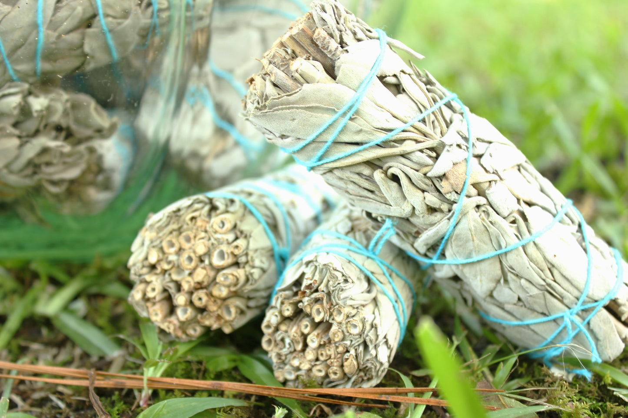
[request] Can you tell me which is farther away, the green grass blade at pixel (84, 334) or the white sage smudge stick at pixel (222, 251)?
[reply] The green grass blade
[request] Is the breadth of the white sage smudge stick at pixel (222, 251) smaller than 2 cm?
[reply] No
[request] Can the hand, opened 2 cm, get around the green grass blade at pixel (84, 334)?
[reply] Yes
